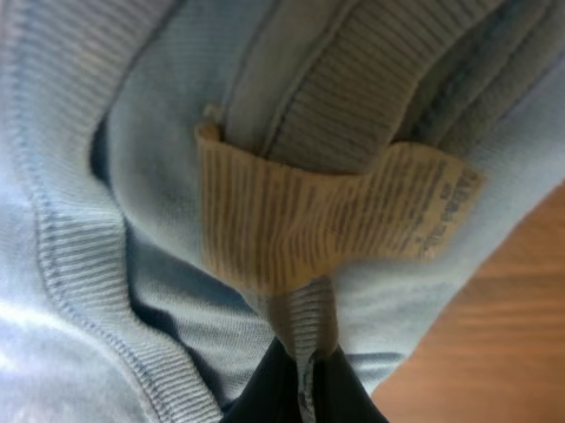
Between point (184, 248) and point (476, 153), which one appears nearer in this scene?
point (476, 153)

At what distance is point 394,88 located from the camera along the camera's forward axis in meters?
0.079

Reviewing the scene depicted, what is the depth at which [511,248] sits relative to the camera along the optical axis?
105mm

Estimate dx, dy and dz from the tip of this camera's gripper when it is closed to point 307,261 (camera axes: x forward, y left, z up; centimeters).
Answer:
(0.7, -0.2, 2.1)

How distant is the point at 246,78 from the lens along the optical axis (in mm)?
84

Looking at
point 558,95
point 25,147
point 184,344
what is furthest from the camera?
point 184,344

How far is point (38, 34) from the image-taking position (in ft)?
0.275

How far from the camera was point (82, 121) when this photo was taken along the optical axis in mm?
95

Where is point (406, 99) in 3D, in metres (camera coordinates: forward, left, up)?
(0.081, -0.027, 0.024)

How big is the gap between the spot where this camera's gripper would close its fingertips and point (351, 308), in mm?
28

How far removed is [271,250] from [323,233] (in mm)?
14

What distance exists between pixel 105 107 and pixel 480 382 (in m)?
0.168

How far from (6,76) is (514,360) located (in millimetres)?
181

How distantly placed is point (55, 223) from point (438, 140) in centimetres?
10.5

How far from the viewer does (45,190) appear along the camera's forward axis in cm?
10.6

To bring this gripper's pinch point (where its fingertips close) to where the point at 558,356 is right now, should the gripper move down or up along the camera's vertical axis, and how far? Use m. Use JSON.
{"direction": "down", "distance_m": 0.019}

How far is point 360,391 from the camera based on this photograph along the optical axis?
62 millimetres

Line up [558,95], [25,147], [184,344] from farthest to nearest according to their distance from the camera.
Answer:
[184,344], [25,147], [558,95]

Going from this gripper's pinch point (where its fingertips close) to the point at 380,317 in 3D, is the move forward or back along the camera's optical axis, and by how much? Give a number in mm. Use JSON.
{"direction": "forward", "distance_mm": 28}

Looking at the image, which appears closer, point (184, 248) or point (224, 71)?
point (224, 71)

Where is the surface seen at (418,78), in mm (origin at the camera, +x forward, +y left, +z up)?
(78, -29, 28)

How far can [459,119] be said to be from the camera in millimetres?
83

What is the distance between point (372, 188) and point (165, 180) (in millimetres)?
52

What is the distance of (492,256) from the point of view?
0.109 metres

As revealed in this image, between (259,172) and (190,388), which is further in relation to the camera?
(190,388)

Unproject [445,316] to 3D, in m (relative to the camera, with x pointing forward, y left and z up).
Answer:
(0.129, -0.057, -0.037)

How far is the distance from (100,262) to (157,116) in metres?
0.052
